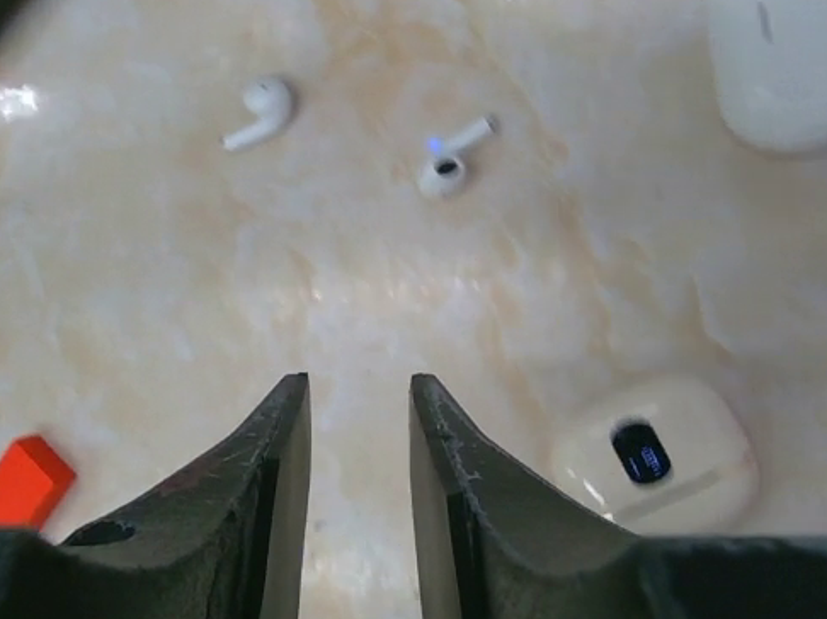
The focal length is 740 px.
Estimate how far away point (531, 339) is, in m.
0.24
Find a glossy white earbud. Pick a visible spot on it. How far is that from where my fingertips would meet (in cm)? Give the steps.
Where the fingertips would meet: pixel (360, 394), depth ≈ 14.9 cm
Glossy white earbud: pixel (266, 92), depth ≈ 25.8 cm
Forward = object depth − fingertip depth = 25.8 − 14.9 = 10.9 cm
Right of the fingertips ≈ -3.6 cm
Down from the fingertips ≈ -9.1 cm
Total distance = √(forward² + right² + down²) = √(10.9² + (-3.6)² + (-9.1)²) = 14.6 cm
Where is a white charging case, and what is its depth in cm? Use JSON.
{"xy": [787, 7], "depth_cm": 19.4}
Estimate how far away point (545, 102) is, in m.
0.24
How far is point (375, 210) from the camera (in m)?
0.25
